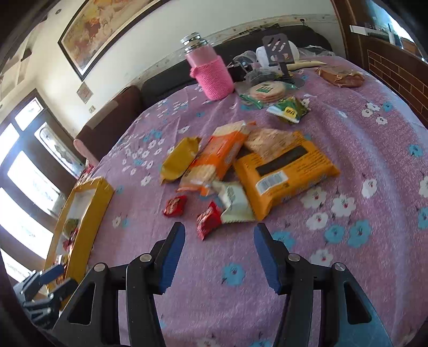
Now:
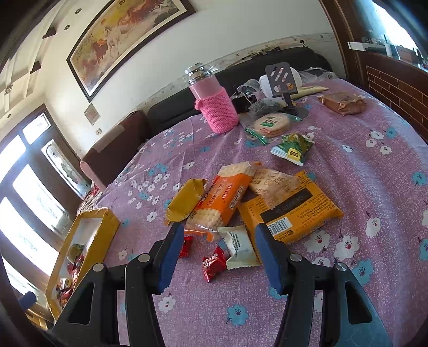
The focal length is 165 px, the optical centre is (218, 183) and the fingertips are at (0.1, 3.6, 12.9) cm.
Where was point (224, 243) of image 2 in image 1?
[219, 197]
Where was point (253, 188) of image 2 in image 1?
[249, 144]
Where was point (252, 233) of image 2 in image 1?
[247, 188]
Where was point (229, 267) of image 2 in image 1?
[224, 221]
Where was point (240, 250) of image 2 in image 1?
[235, 203]
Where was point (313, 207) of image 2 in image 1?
[309, 162]
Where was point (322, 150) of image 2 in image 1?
[318, 115]
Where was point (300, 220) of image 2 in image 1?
[296, 174]
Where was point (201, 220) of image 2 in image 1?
[196, 176]
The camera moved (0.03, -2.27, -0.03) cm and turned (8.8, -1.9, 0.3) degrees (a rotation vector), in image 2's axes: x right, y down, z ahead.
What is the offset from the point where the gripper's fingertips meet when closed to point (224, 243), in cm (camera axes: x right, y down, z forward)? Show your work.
Match in image 1: (219, 197)
Lens distortion: too large to triangulate
Estimated depth ≈ 18.2 cm
Right of the camera ≈ 0.7 cm
Down from the camera ≈ 6.9 cm
From the fingertips = (right, down, depth) − fingertips = (0.7, 6.9, 18.2) − (0.1, 3.6, 12.9) = (0.6, 3.3, 5.3) cm
Is that point where the fingertips would close? no
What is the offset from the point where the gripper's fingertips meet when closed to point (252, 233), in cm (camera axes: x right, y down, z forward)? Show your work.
Match in image 1: (247, 188)
Lens distortion: too large to triangulate
Estimated depth ≈ 16.7 cm
Right of the camera ≈ 3.6 cm
Down from the camera ≈ 5.3 cm
From the fingertips = (right, down, depth) − fingertips = (3.6, 5.3, 16.7) − (0.1, 3.6, 12.9) = (3.5, 1.7, 3.8) cm
Is that point where the fingertips would close? no
